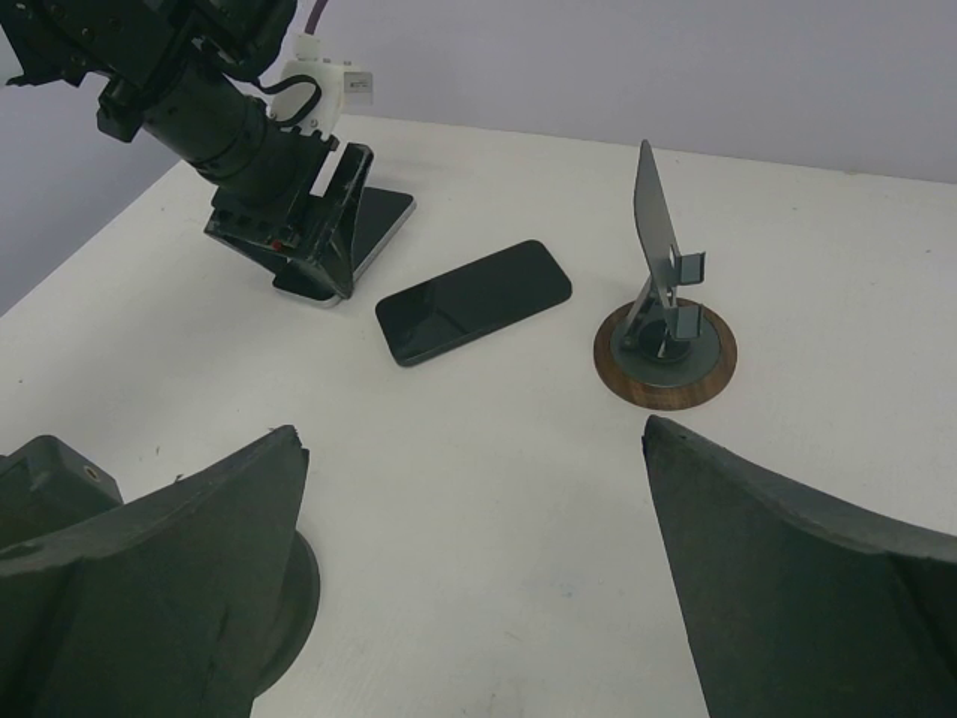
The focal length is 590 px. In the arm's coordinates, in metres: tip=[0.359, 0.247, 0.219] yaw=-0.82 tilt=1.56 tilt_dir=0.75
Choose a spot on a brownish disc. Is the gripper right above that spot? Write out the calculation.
Brownish disc: pixel (652, 397)
Going straight down, the gripper lands at: (554, 640)
Error right in the image ≈ 0.076 m
Error up in the image ≈ 0.140 m
Image right, in the arm's axes = (cos(yaw), sin(yaw)) = (cos(-0.82), sin(-0.82)) = (0.682, -0.731)
Image up, in the arm's axes = (-sin(yaw), cos(yaw)) = (0.731, 0.682)
Move = error right · image right + error up · image up = 0.076 · (0.682, -0.731) + 0.140 · (0.731, 0.682) = (0.154, 0.040) m
Target = tip + move = (0.359, 0.247) + (0.154, 0.040) = (0.513, 0.287) m
Distance to move = √(0.154² + 0.040²) = 0.159 m
Lined up (within 0.02 m)? 0.159 ≥ 0.02, so no
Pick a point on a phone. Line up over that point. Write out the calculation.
Phone: pixel (516, 283)
Going straight down, the gripper lands at: (554, 640)
Error right in the image ≈ -0.007 m
Error up in the image ≈ 0.257 m
Image right, in the arm's axes = (cos(yaw), sin(yaw)) = (cos(-0.82), sin(-0.82)) = (0.682, -0.731)
Image up, in the arm's axes = (-sin(yaw), cos(yaw)) = (0.731, 0.682)
Move = error right · image right + error up · image up = -0.007 · (0.682, -0.731) + 0.257 · (0.731, 0.682) = (0.183, 0.180) m
Target = tip + move = (0.359, 0.247) + (0.183, 0.180) = (0.542, 0.427) m
Distance to move = √(0.183² + 0.180²) = 0.257 m
Already lined up (within 0.02 m)? 0.257 ≥ 0.02, so no
